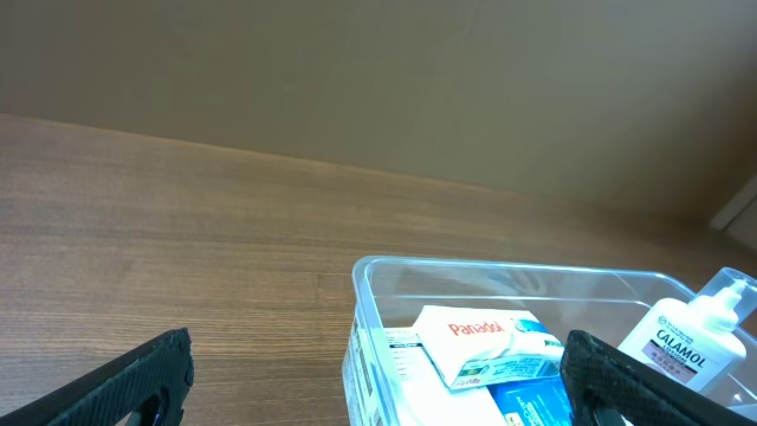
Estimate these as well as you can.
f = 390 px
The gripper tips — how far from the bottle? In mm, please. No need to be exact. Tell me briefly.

My estimate: 308 mm.

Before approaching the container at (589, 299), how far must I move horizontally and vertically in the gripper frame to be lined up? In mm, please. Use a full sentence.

Move the gripper 196 mm to the right and 156 mm down.

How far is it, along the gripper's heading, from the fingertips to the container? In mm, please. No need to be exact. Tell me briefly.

212 mm forward.

